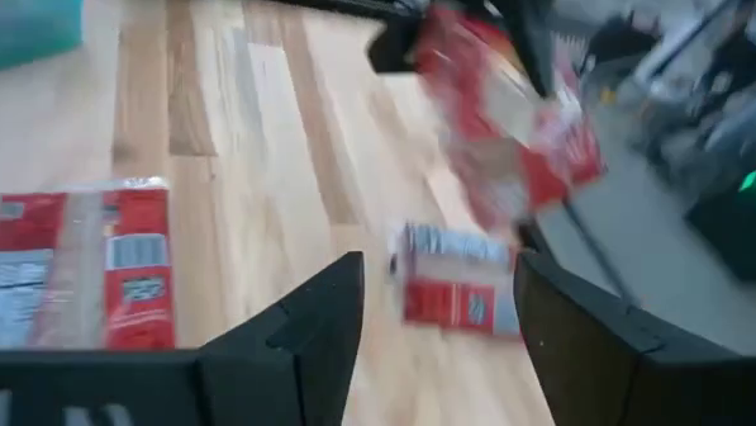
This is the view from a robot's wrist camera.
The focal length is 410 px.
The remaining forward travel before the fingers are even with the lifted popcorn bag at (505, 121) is 14.9 cm.
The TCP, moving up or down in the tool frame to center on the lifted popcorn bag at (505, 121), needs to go 1.4 cm up.
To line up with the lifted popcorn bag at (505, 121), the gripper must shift right.
